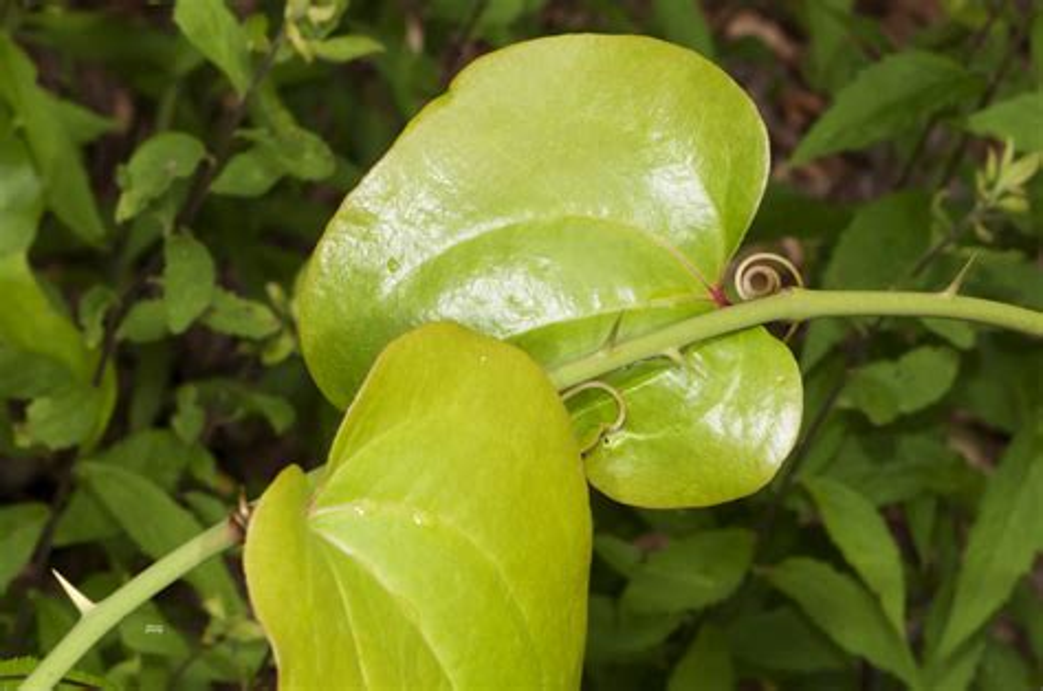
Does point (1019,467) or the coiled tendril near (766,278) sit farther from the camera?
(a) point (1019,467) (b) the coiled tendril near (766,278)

a

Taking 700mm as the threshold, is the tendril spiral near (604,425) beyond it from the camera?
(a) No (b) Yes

a

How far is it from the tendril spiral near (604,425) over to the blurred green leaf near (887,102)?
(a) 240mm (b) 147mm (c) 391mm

a

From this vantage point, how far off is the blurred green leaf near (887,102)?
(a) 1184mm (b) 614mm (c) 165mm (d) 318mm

b

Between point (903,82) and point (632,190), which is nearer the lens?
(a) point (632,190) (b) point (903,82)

a

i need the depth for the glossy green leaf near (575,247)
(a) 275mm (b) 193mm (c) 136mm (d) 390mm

d

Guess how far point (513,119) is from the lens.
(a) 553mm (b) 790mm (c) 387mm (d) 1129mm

c

